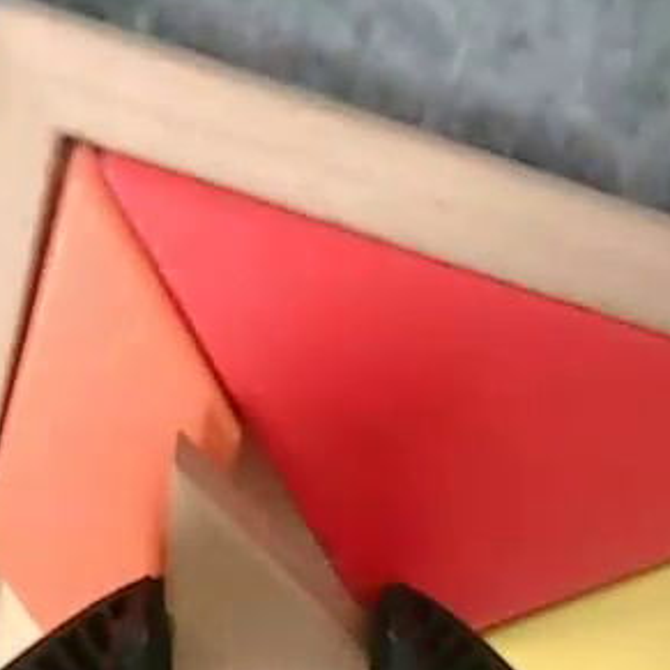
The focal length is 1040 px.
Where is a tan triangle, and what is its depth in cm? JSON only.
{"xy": [235, 549], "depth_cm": 11.1}
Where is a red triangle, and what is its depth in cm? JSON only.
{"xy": [500, 410], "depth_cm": 11.3}
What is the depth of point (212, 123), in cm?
10.0
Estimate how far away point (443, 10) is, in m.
0.105
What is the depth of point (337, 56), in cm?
10.7
